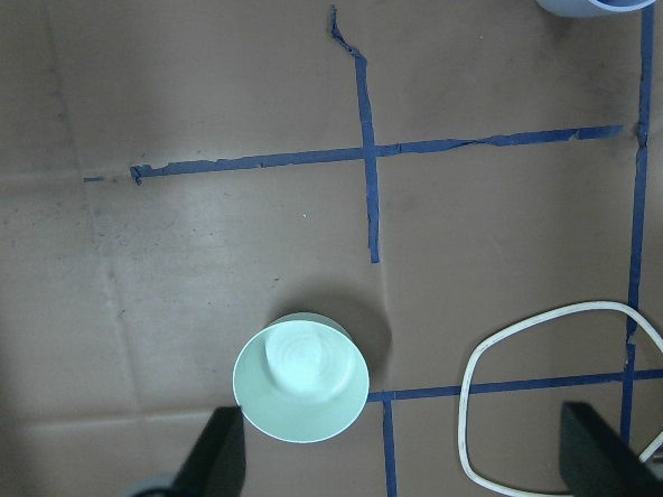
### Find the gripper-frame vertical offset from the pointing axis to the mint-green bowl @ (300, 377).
The gripper should go 11.6 cm down.

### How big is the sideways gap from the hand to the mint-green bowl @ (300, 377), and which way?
It's 7.1 cm left.

